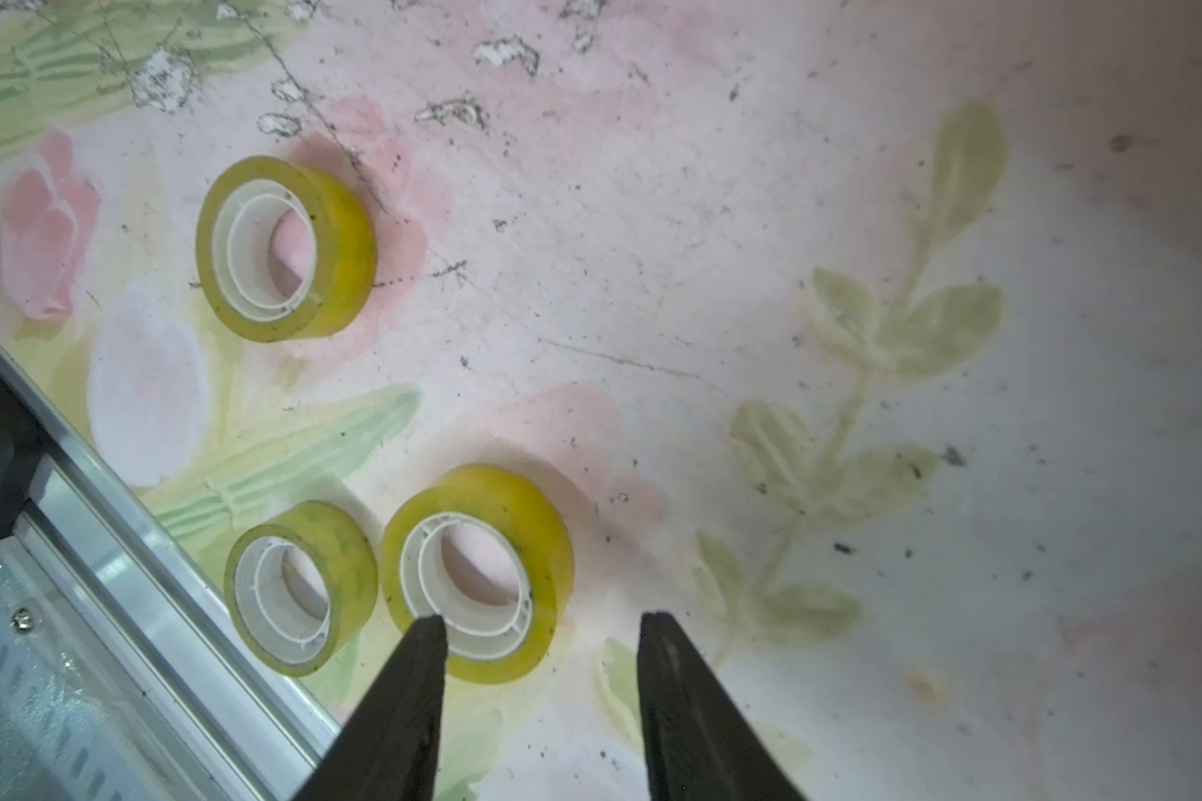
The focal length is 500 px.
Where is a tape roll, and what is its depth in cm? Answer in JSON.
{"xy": [500, 638], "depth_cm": 12.5}
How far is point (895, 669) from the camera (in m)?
0.113
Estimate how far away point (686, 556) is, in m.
0.124
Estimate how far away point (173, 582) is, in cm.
18.4
